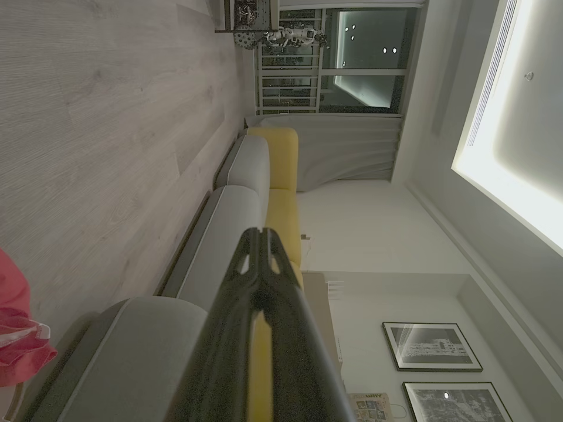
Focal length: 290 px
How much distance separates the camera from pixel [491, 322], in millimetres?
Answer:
2359 mm.
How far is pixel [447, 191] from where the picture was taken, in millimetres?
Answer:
3412 mm.
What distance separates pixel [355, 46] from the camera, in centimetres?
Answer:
357.2 cm.
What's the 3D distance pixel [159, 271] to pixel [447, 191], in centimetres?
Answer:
335.1 cm.
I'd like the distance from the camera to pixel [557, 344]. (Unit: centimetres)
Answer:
208.4 cm.
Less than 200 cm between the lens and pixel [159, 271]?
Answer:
Yes.
